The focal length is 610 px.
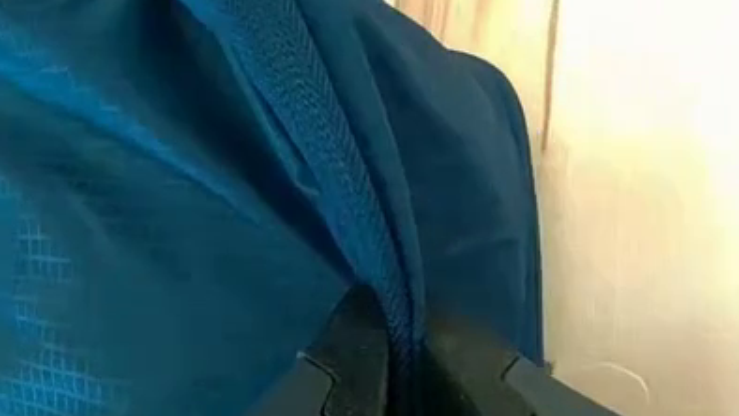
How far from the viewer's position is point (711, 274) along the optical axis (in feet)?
0.516

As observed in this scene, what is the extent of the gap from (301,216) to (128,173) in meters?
0.045

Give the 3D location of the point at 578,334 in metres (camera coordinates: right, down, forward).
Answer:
(0.057, 0.034, 0.168)

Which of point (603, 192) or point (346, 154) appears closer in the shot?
point (346, 154)

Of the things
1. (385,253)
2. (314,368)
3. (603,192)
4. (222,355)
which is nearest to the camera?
(314,368)

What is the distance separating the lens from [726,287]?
15.5 centimetres

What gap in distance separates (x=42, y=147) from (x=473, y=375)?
0.408ft

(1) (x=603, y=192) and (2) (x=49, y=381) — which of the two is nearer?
(2) (x=49, y=381)

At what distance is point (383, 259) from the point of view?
99 millimetres

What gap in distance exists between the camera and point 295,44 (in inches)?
4.16

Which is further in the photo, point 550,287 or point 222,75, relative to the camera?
point 550,287

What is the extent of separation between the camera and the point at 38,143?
146mm

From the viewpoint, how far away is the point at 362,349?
7.6 centimetres

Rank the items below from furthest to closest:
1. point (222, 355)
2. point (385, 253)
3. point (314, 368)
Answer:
point (222, 355)
point (385, 253)
point (314, 368)

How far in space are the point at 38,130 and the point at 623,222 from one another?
0.155m

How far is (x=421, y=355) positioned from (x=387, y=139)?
41mm

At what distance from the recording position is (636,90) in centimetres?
17.6

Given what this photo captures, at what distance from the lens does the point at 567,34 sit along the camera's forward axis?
0.189 meters

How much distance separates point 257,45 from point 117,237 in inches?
2.34

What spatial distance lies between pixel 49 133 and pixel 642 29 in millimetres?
165

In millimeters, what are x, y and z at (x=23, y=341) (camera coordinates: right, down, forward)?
(-83, 32, 140)

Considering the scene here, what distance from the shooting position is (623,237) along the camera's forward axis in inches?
6.65

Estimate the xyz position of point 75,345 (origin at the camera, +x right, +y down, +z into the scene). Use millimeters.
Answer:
(-67, 31, 135)
